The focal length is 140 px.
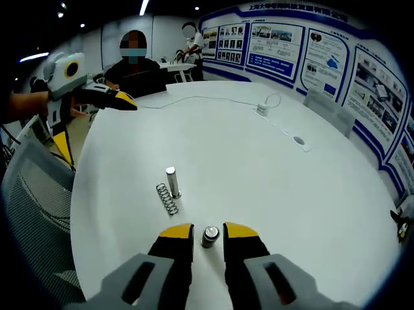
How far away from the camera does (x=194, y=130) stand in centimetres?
33.1

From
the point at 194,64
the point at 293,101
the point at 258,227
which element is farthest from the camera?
the point at 194,64

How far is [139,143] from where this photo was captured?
28.0 cm

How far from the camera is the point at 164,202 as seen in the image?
7.27 inches

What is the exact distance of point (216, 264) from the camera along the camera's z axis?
0.428 feet

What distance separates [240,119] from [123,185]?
1.177 ft

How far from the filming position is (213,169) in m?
0.245

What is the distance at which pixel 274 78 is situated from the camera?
1.869 m

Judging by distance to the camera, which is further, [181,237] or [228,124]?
[228,124]

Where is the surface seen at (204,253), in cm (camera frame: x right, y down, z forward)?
(-0.7, 11.7, 14.1)

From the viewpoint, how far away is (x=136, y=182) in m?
0.207

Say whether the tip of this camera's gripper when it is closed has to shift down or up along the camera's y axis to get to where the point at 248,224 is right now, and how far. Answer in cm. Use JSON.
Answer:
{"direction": "down", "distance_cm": 3.1}

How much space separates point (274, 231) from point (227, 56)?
3606 mm

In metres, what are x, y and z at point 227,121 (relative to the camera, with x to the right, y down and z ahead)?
(0.054, -0.113, 0.383)

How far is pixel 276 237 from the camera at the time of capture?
15.8 centimetres

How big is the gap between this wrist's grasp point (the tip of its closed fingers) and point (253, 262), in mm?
80

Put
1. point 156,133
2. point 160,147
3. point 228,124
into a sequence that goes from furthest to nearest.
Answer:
point 228,124, point 156,133, point 160,147

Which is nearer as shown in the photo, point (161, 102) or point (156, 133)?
point (156, 133)

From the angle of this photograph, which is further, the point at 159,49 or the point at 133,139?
the point at 159,49

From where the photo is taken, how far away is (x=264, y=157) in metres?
0.281

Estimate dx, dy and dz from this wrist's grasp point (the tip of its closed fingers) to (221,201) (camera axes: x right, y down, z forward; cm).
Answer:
(1.4, 0.1, 7.5)

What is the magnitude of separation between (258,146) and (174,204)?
0.228m

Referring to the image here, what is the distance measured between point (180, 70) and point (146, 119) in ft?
6.362

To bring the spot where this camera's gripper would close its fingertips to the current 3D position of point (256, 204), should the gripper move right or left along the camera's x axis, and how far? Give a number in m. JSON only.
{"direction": "right", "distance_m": 0.071}

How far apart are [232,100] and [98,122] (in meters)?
0.529

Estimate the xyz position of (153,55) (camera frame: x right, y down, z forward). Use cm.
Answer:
(-173.4, -330.2, 308.1)

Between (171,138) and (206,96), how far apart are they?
1.101 feet
